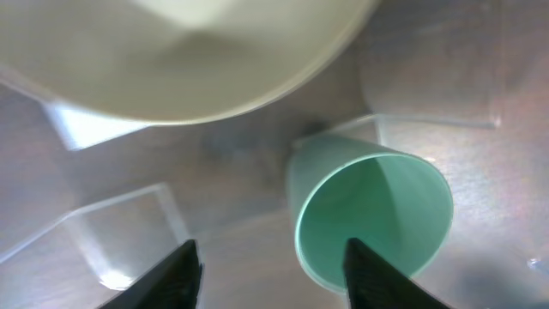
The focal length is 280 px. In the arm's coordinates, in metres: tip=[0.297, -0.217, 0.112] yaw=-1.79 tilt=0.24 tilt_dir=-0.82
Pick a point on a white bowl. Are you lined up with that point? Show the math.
White bowl: at (155, 61)
Spot straight below the gripper: (252, 159)
Offset right in the picture ≈ -0.053 m
Offset up in the picture ≈ 0.067 m
Picture right, in the arm's axes = (cos(yaw), sin(yaw)) = (cos(-1.79), sin(-1.79)) = (-0.217, -0.976)
Picture up, in the arm's axes = (-sin(yaw), cos(yaw)) = (0.976, -0.217)
Move = offset right * picture right + offset up * picture up = -0.053 * (-0.217, -0.976) + 0.067 * (0.976, -0.217) = (0.077, 0.037) m
New position = tip + move = (0.297, -0.217) + (0.077, 0.037) = (0.374, -0.180) m
Distance to move = sqrt(0.077^2 + 0.037^2) = 0.085 m
Lined up (within 0.02 m)? 0.085 >= 0.02, so no
